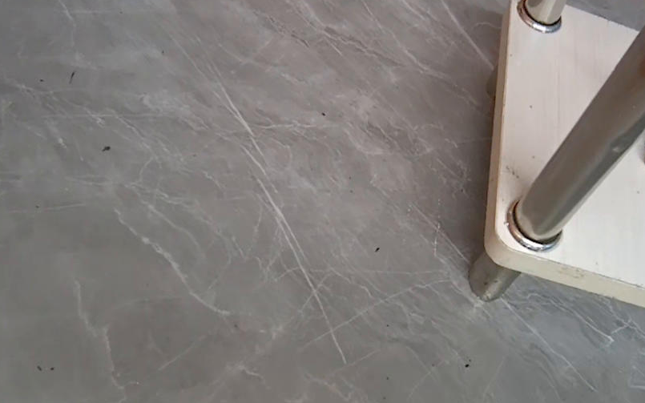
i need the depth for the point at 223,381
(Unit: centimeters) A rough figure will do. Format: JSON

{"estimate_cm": 27}

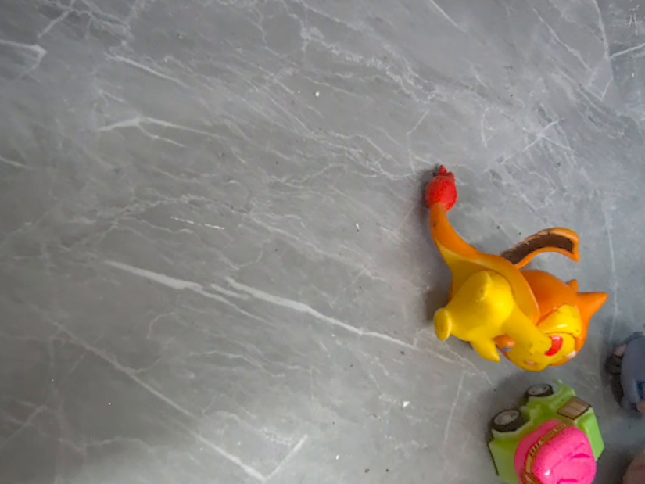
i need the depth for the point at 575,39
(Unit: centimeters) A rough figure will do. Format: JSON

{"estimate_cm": 30}

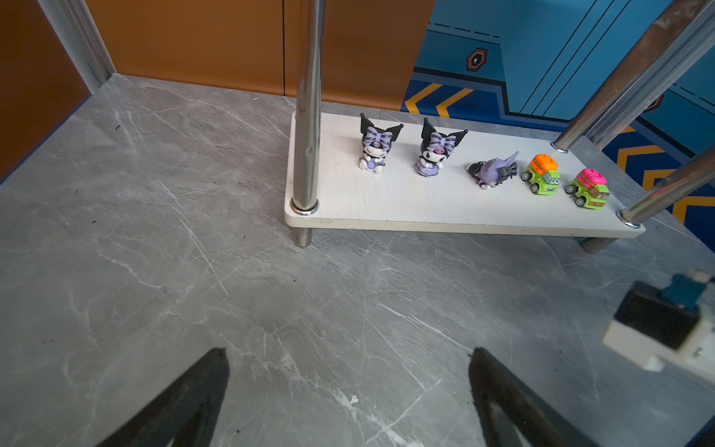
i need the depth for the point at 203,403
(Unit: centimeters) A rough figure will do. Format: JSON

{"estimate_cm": 8}

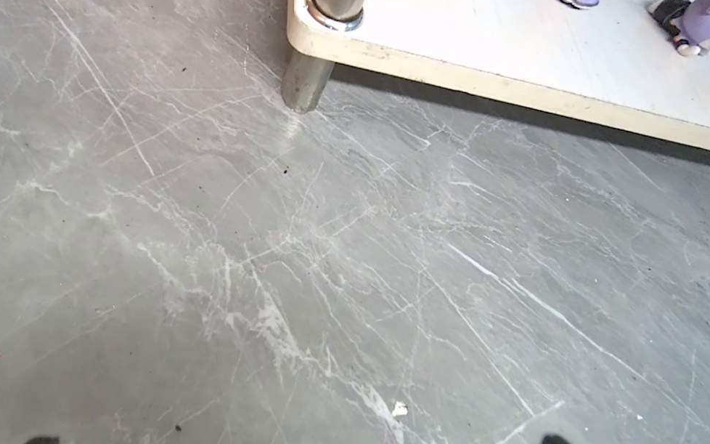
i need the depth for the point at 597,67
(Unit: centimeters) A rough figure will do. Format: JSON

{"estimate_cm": 30}

